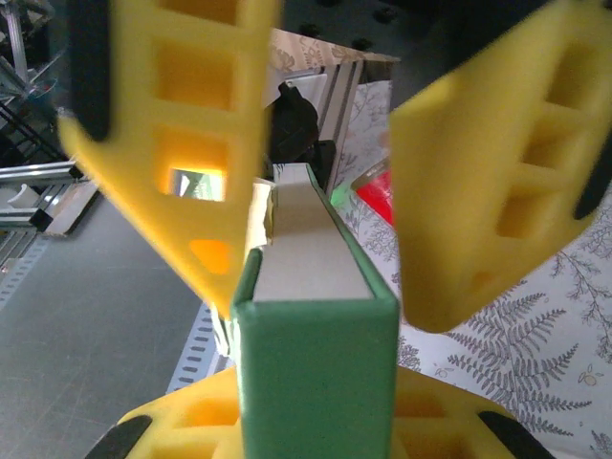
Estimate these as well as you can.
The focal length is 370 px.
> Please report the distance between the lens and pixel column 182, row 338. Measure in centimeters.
41.9 cm
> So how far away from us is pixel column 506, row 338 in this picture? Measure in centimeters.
31.3 cm
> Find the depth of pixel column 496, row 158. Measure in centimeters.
6.4 cm
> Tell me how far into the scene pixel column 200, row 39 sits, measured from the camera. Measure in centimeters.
4.9 cm
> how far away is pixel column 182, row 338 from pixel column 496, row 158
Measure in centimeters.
41.8 cm
